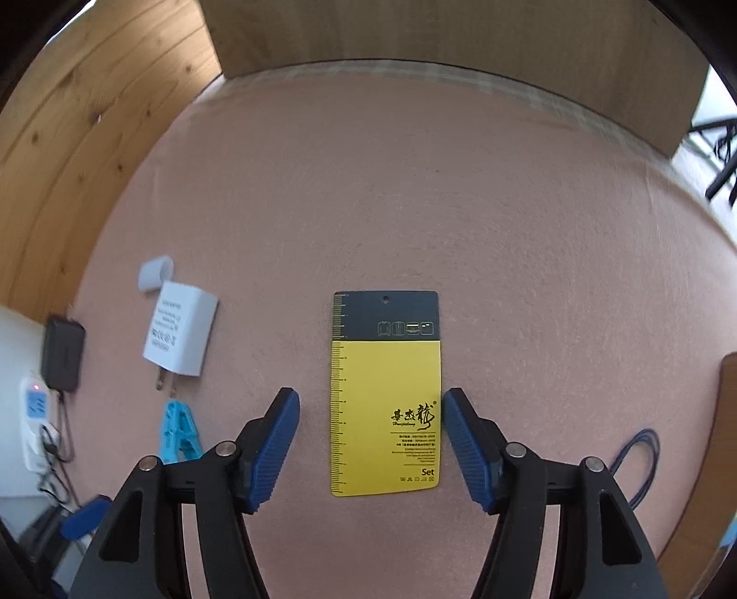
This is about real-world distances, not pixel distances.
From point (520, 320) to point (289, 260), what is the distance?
128 mm

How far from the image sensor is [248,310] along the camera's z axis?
5.87 inches

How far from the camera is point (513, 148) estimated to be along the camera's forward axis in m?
0.153

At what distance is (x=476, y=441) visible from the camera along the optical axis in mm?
80

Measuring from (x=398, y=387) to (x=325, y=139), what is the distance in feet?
0.564

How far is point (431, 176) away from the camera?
15.4 cm

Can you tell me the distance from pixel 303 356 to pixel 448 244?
0.095 metres

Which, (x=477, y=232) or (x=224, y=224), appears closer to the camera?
(x=477, y=232)

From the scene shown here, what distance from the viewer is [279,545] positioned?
117 millimetres

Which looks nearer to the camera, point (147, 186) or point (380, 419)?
point (380, 419)

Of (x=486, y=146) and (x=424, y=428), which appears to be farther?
(x=486, y=146)

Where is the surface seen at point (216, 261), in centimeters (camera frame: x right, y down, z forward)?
(-9.8, -3.6, 16.0)

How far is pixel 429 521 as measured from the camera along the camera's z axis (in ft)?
0.370

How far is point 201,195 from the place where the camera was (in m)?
0.178

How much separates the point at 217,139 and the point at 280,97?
0.071 metres

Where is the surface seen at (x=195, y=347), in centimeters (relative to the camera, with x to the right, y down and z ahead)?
(-9.8, 1.6, 13.7)

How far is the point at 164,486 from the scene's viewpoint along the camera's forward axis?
0.055 m
